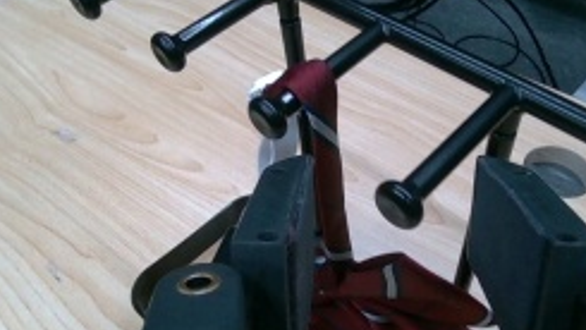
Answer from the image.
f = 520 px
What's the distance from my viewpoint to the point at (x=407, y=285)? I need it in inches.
6.5 in
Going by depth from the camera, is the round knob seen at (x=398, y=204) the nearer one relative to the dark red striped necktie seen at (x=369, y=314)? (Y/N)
Y
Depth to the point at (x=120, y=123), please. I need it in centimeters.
42.6 cm
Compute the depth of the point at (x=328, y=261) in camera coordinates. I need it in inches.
7.7 in
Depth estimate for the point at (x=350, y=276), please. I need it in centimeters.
18.7 cm
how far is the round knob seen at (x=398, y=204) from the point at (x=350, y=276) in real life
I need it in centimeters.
8.0 cm
